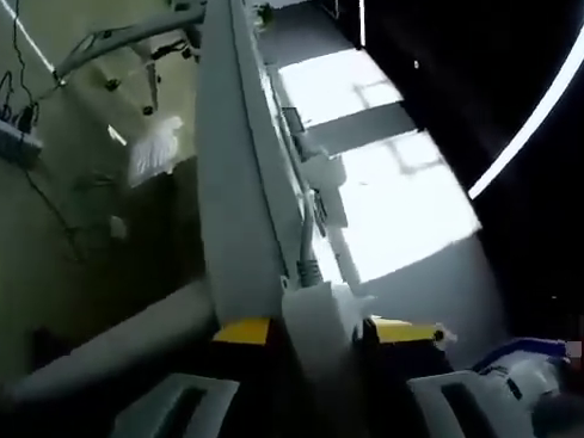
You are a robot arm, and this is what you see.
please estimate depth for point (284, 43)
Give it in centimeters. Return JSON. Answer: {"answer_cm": 420.0}
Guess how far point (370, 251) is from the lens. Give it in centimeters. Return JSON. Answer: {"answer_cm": 261.0}
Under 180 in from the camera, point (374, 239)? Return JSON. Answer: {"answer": true}
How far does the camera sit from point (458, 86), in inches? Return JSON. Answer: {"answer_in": 79.6}
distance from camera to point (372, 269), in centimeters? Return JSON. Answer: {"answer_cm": 255.0}
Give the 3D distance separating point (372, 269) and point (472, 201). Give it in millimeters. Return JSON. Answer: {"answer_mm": 1563}
